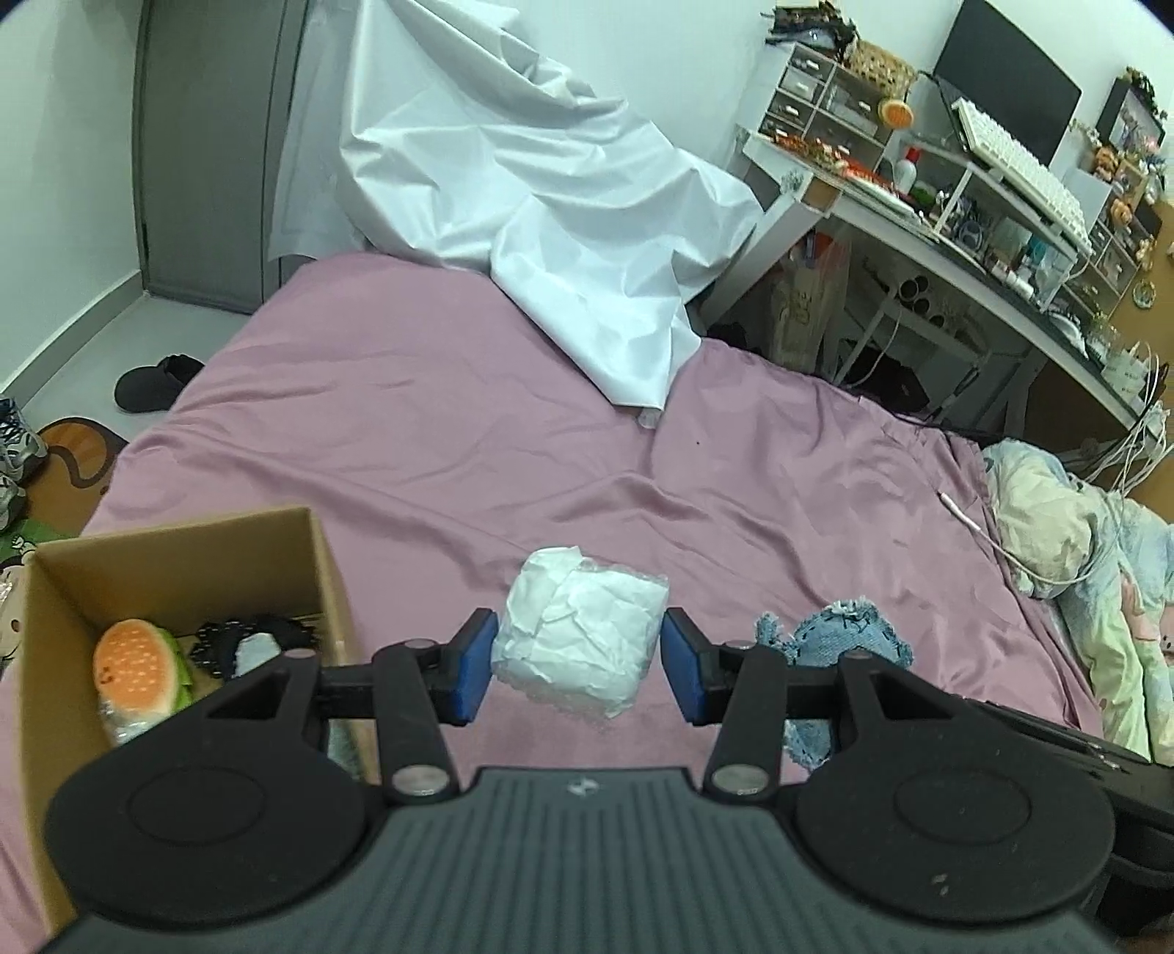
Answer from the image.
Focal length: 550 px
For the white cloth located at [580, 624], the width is 3.9 cm.
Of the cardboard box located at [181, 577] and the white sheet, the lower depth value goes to the cardboard box.
